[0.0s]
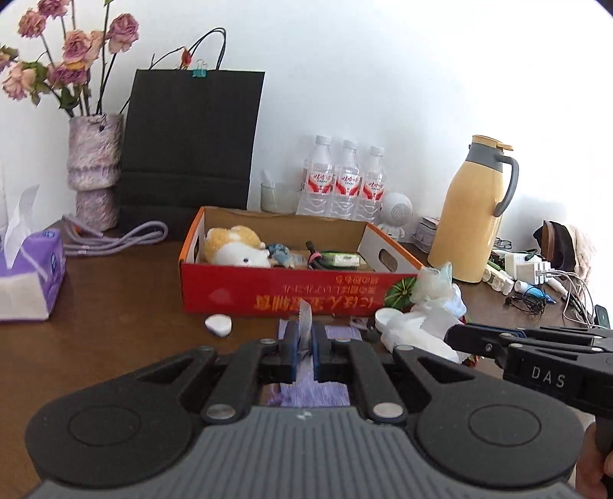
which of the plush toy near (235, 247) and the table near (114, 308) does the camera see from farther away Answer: The plush toy is the farther one.
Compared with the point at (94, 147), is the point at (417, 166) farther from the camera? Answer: yes
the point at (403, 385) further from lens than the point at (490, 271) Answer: no
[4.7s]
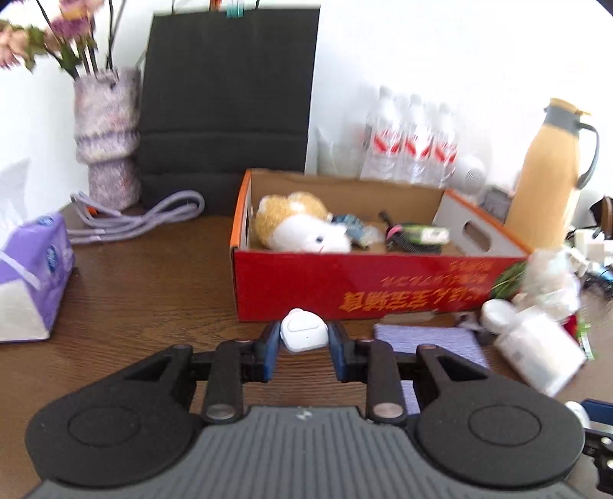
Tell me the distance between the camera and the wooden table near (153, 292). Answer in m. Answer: It's 0.253 meters away.
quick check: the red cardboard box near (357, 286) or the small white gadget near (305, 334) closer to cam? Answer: It's the small white gadget.
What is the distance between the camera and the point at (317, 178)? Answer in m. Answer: Its depth is about 0.401 meters.
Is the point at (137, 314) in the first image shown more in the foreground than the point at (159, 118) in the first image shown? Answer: yes
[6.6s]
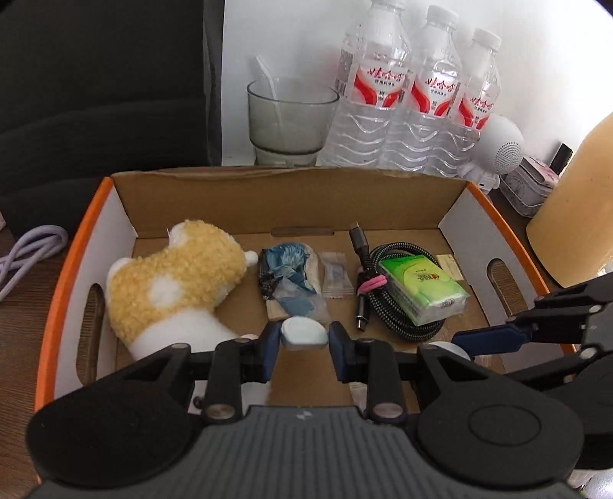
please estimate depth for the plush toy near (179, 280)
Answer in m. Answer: Roughly 0.150 meters from the viewpoint.
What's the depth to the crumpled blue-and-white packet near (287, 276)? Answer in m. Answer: Looks like 0.198 meters.
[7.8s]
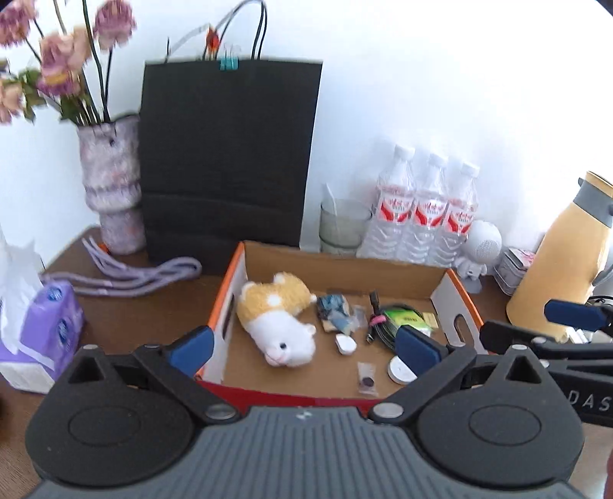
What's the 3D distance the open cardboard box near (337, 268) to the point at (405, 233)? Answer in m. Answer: roughly 0.143 meters
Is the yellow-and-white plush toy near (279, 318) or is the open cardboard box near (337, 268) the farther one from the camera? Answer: The open cardboard box is farther.
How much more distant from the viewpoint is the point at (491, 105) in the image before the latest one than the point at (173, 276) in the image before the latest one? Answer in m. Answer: Depth difference is 0.093 meters.
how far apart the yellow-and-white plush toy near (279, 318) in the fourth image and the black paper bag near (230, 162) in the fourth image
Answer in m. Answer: They're about 0.211 meters apart.
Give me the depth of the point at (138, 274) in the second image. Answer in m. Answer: Its depth is about 0.272 meters.
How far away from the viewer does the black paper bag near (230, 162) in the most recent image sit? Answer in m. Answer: I'd say 0.355 meters.
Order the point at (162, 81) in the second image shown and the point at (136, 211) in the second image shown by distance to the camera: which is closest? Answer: The point at (162, 81) in the second image shown is nearer.
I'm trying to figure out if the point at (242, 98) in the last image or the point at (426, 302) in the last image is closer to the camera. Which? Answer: It's the point at (242, 98) in the last image.
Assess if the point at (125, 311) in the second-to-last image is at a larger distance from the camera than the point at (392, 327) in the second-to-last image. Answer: no
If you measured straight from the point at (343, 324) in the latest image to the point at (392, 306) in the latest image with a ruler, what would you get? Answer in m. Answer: The distance is about 0.097 meters.
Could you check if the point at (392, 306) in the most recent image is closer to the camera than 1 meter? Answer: yes
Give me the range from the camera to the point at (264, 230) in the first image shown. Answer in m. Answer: It's 0.526 meters away.
